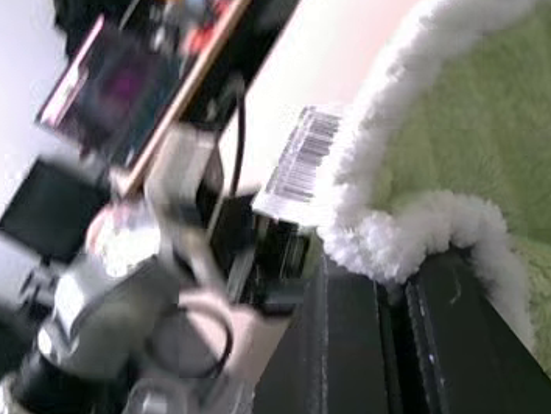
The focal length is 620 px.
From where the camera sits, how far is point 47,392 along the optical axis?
38.9cm

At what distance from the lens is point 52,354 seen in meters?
0.385

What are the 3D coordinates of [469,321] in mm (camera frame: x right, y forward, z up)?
(22, 67, -13)

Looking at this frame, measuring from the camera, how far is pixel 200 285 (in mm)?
388

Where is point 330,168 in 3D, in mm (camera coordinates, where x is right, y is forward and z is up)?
(7, 81, 5)

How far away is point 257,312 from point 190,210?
0.064 meters

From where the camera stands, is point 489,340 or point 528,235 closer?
point 489,340

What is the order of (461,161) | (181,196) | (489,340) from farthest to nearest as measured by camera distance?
(181,196) → (461,161) → (489,340)

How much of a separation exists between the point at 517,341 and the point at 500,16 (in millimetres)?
45

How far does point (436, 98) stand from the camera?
88 millimetres

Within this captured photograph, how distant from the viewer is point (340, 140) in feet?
0.268

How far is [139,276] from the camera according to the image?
14.91 inches

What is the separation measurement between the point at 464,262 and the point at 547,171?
0.108ft

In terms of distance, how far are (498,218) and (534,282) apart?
0.020 m

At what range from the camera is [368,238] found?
7.4cm

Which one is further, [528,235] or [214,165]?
[214,165]

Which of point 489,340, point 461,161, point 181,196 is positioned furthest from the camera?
point 181,196

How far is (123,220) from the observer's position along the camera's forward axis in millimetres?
398

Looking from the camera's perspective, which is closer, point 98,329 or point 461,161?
point 461,161

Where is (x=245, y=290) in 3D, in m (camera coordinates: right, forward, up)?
(-0.015, 0.320, -0.043)

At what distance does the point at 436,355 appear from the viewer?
2.48 inches
